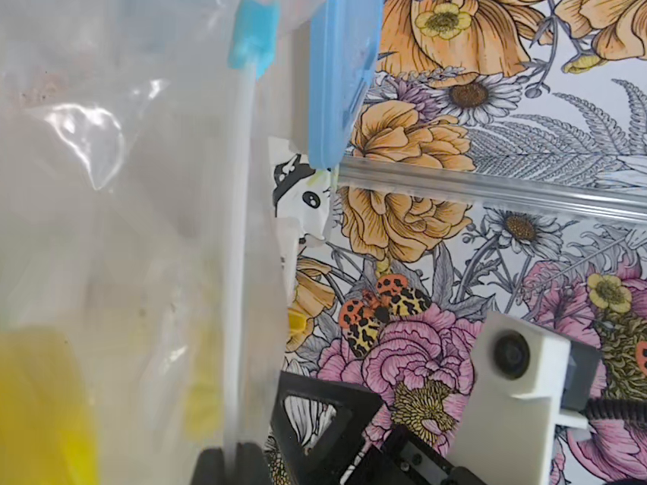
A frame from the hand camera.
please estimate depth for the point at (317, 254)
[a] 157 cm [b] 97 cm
b

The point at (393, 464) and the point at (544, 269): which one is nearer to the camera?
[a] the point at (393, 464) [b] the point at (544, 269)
a

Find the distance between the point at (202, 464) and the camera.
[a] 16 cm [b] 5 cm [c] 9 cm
c

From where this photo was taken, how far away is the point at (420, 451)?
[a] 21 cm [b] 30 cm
b

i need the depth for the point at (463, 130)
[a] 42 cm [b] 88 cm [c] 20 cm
b

